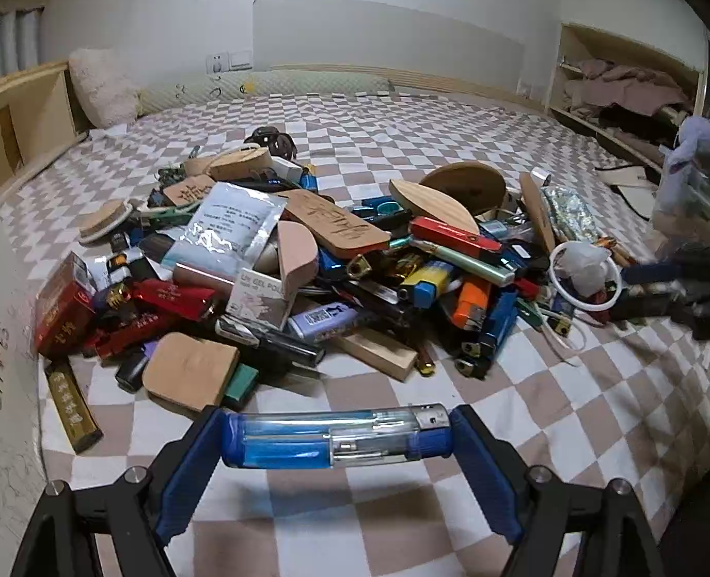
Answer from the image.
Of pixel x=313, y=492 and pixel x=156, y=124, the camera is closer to pixel x=313, y=492.
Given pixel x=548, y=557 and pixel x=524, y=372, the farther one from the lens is pixel x=524, y=372.
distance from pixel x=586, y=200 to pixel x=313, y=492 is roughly 657 millimetres
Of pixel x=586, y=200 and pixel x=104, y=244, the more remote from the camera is pixel x=586, y=200.
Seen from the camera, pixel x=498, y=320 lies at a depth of 203 millimetres.
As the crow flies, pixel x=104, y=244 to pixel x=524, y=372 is 423 millimetres.
